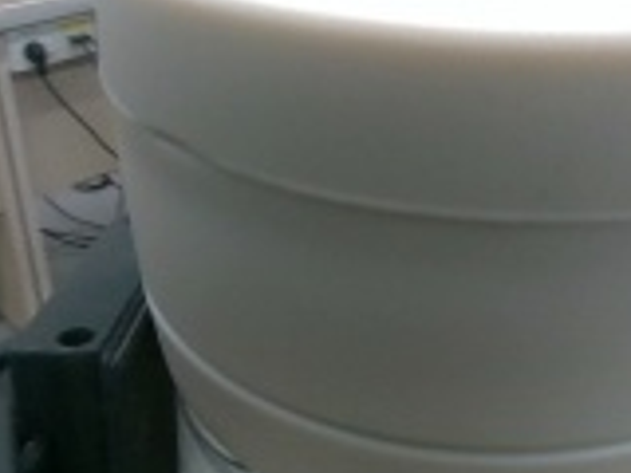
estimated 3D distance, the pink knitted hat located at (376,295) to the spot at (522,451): Not in view.
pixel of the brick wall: No brick wall in this image.
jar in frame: Yes.
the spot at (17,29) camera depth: 1519 millimetres.
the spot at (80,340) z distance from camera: 77 millimetres.
